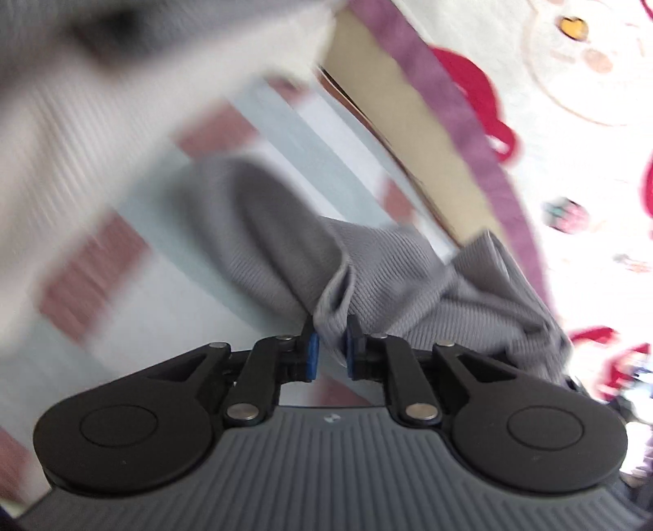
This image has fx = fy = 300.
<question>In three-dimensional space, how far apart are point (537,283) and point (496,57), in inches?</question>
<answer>16.8 inches</answer>
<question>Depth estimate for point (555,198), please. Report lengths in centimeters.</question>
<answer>39.7 centimeters</answer>
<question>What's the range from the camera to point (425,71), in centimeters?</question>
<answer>29.8 centimeters</answer>
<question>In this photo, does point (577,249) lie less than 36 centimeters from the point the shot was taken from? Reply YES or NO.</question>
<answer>NO</answer>
